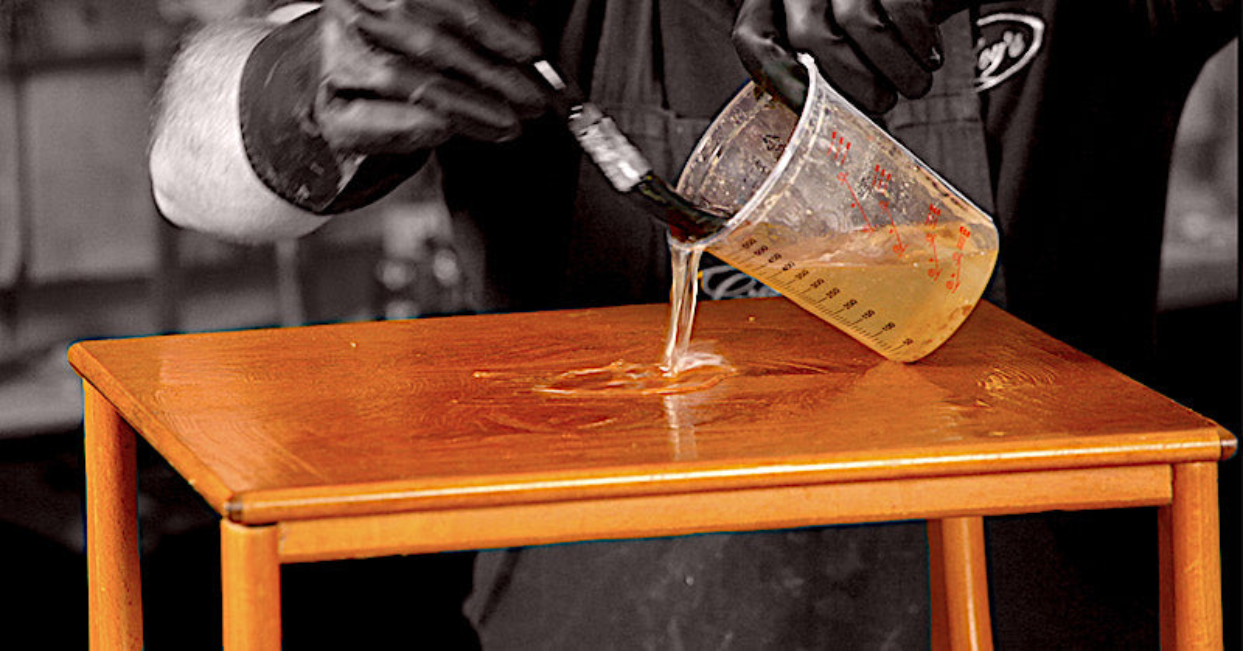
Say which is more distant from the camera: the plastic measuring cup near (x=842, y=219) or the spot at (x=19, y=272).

The spot at (x=19, y=272) is the more distant one.

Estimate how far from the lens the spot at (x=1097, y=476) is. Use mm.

992mm.

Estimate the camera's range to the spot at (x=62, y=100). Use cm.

126.9cm or so.

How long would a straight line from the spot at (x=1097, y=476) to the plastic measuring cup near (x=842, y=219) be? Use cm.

Roughly 16.1cm.

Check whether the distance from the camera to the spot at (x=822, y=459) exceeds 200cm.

no

